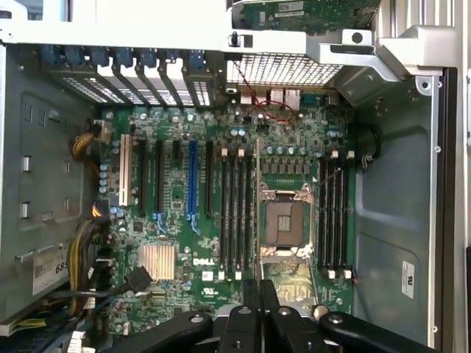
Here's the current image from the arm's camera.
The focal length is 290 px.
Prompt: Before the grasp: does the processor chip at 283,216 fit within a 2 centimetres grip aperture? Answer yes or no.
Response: no

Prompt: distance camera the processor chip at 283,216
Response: about 36.7 centimetres

